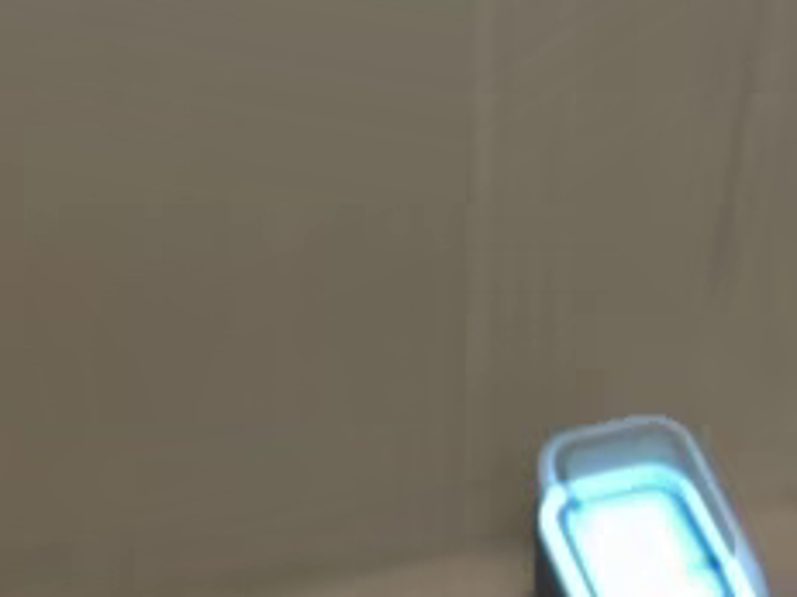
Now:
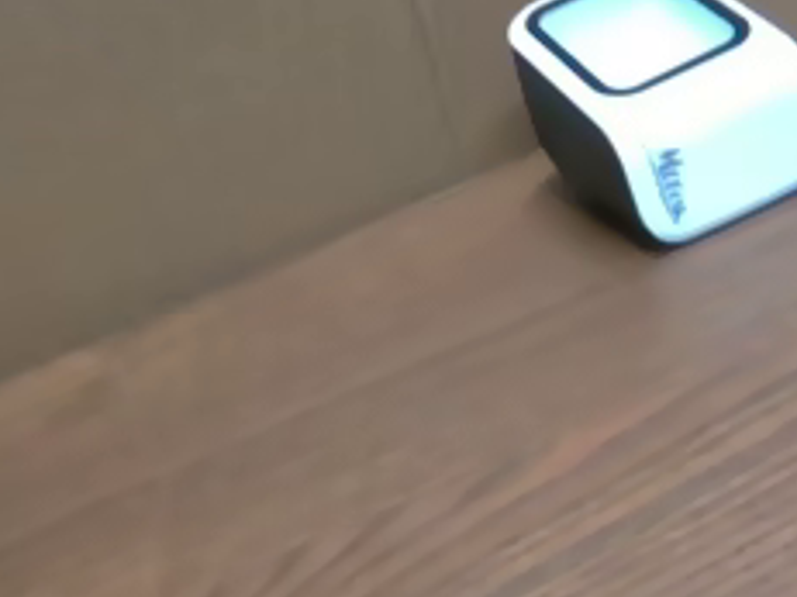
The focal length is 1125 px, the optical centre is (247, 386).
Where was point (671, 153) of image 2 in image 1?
out of view
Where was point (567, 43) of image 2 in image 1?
[586, 551]
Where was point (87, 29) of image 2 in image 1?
[168, 384]
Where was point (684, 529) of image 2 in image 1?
out of view
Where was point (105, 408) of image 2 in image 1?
out of view
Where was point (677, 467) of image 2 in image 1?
out of view
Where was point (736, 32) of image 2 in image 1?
out of view
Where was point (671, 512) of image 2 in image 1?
out of view
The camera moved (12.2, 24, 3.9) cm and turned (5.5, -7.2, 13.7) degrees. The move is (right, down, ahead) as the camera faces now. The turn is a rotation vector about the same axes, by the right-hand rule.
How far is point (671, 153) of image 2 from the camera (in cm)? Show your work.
In image 1: out of view, so can't triangulate
Depth by eye ≈ 45.6 cm
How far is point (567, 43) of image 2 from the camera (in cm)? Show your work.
In image 1: (586, 551)
Lens distortion: small
Without the rotation = (586, 551) rotated by (-5.5, 7.2, -13.7) degrees = (798, 564)
Shift in y = 564 - 43 = 521 px
Pixels from centre = 564 - 386 = 178 px
Depth = (focal length × move down - pixels from centre × move ahead) / shift = (1125 × 24 - 178 × 3.9) / 521 = (27000 - 694.2) / 521 = 26305.8 / 521 = 50.5 cm
